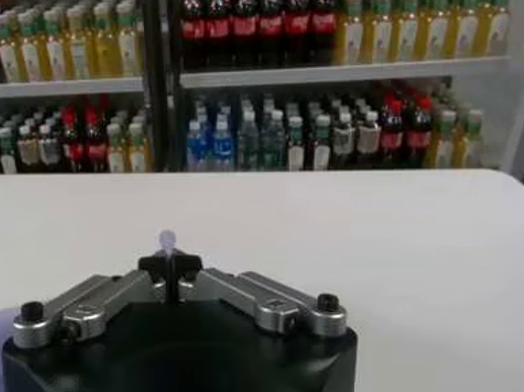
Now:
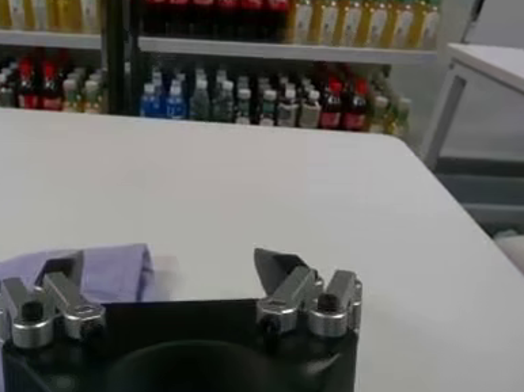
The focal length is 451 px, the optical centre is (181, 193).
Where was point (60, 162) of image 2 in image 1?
[110, 236]
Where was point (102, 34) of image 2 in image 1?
[143, 75]
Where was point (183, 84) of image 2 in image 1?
[230, 118]
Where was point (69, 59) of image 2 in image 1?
[112, 102]
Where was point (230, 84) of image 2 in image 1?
[279, 113]
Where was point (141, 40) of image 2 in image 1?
[183, 77]
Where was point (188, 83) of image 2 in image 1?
[234, 116]
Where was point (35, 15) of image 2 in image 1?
[75, 64]
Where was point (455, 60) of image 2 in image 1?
out of view
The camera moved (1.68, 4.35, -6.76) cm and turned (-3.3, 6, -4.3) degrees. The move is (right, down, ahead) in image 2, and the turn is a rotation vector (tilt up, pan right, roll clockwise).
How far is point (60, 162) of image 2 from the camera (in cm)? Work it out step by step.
Match in image 1: (110, 236)
Lens distortion: small
Without the rotation = (110, 236) rotated by (3.3, -6, 4.3) degrees = (59, 203)
Parallax in y = 203 − 162 = 41 px
Pixels from centre = 203 − 193 = 10 px
Depth = (focal length × move down − pixels from centre × move ahead) ÷ parallax = (451 × 4.35 − 10 × (-6.76)) ÷ 41 = (1961.85 − (-67.6)) ÷ 41 = 2029.45 ÷ 41 = 49.5 cm
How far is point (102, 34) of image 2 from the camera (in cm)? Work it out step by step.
Match in image 1: (143, 75)
Lens distortion: small
Without the rotation = (143, 75) rotated by (3.3, -6, 4.3) degrees = (104, 41)
Parallax in y = 41 − 34 = 7 px, too small to triangulate
Depth by eye ≈ 127.3 cm
